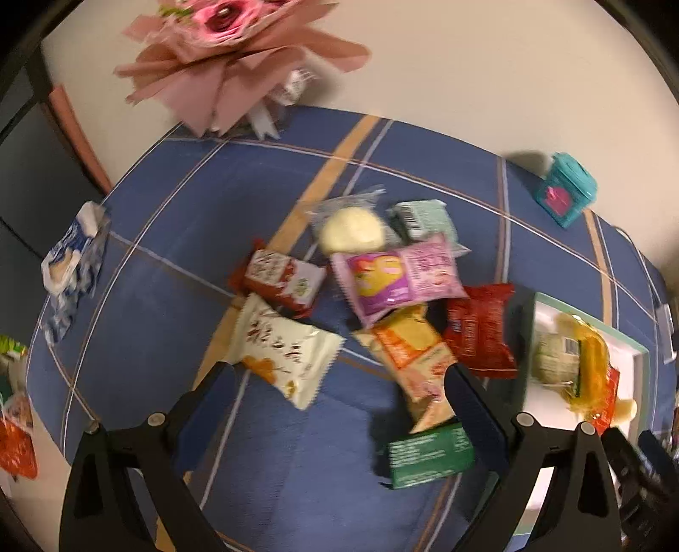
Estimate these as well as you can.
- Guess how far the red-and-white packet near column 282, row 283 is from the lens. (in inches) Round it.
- About 8 in.
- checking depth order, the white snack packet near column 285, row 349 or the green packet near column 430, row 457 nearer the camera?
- The green packet.
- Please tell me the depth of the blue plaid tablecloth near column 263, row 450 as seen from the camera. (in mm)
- About 176 mm.
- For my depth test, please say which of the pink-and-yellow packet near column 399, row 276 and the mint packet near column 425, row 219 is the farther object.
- The mint packet.
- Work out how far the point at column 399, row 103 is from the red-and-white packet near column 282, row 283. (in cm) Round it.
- About 35 cm.
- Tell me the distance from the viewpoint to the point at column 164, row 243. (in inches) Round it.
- About 10 in.
